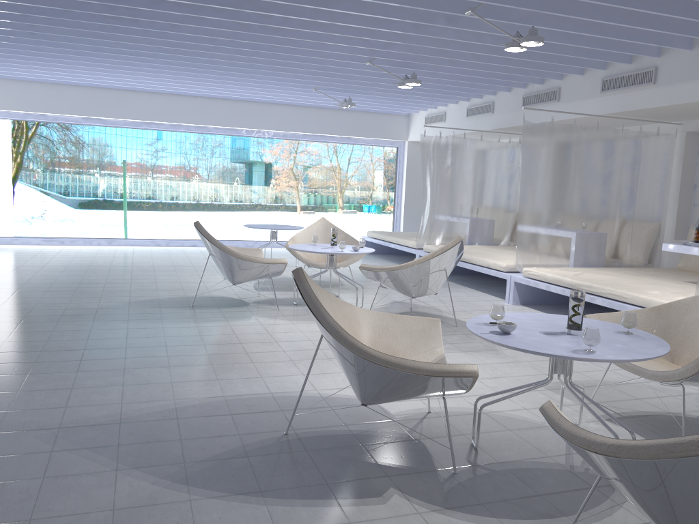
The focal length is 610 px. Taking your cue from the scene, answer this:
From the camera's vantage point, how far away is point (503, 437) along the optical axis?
279cm

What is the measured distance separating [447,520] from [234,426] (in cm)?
113

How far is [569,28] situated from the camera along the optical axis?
4.92m

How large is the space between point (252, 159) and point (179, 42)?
18.6 ft

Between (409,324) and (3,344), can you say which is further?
(3,344)

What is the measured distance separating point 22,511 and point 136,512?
1.20 ft

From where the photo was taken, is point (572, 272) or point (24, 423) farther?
point (572, 272)

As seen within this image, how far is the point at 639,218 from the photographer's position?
262 inches

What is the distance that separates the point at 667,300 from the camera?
4.43m

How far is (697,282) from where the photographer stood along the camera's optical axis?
4.14 meters

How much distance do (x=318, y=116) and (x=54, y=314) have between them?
6.55 meters

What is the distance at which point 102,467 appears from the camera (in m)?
2.32

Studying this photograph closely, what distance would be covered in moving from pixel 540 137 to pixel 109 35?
443cm

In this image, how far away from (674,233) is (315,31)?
4486 mm

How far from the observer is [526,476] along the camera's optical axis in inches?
95.1

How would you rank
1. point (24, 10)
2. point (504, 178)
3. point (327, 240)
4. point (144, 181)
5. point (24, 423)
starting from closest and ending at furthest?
point (24, 423)
point (24, 10)
point (327, 240)
point (504, 178)
point (144, 181)

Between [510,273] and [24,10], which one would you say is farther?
[510,273]

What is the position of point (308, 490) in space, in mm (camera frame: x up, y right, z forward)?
(-840, -149, 2227)

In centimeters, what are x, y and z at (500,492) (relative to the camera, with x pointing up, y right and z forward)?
(-87, 57, 228)

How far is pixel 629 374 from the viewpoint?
12.8ft

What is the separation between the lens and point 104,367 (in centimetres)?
354

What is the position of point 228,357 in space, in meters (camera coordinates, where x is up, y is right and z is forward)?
(-0.61, -0.77, 3.87)

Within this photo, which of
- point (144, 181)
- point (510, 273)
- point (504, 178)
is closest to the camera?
point (510, 273)
